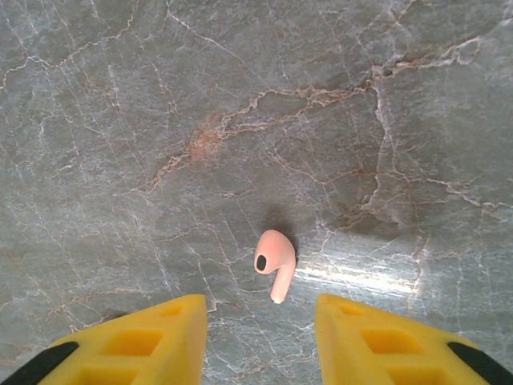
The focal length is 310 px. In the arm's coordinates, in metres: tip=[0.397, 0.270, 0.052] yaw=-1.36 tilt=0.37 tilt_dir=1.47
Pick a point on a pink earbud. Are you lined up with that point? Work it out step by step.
Pink earbud: pixel (275, 253)
Spot straight below the gripper: (281, 268)
Gap right in the picture ≈ -0.001 m
Gap up in the picture ≈ 0.007 m
Picture right, in the arm's axes = (cos(yaw), sin(yaw)) = (cos(-1.36), sin(-1.36)) = (0.209, -0.978)
Picture up, in the arm's axes = (-sin(yaw), cos(yaw)) = (0.978, 0.209)
Move = gap right × picture right + gap up × picture up = -0.001 × (0.209, -0.978) + 0.007 × (0.978, 0.209) = (0.007, 0.002) m
Goal = tip + move = (0.397, 0.270) + (0.007, 0.002) = (0.404, 0.272) m
Length of the move = √(0.007² + 0.002²) = 0.007 m
Lined up (within 0.02 m)? 0.007 < 0.02, so yes
